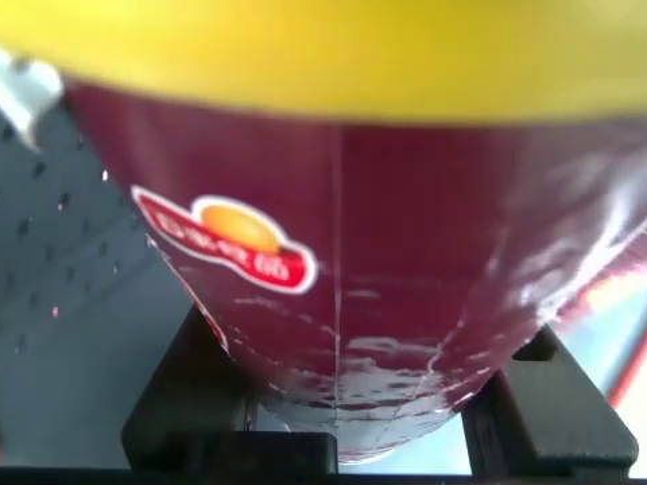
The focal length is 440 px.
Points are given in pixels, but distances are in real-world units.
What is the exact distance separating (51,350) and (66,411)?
0.143 feet

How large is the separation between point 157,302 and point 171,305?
0.01m

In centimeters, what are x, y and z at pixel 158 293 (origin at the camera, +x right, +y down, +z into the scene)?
(-11.7, 3.5, 31.1)

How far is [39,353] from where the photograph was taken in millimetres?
286

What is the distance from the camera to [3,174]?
8.45 inches

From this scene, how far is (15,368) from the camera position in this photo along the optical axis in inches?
10.97

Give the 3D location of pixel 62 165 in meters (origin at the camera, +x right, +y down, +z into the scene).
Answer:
(-0.141, -0.042, 0.236)

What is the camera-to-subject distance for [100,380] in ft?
0.92

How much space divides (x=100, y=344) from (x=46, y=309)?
0.04 meters

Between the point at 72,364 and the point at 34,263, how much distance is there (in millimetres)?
72

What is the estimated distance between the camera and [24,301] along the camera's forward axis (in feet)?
0.88

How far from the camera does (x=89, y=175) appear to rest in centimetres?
25.4

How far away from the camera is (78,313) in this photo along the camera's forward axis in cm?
30.2

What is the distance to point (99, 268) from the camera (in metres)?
0.30

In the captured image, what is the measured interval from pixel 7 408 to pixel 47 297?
0.234 ft

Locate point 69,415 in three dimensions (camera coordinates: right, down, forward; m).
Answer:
(-0.157, 0.107, 0.267)

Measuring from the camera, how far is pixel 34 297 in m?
0.27

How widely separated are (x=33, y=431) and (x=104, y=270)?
0.11 metres
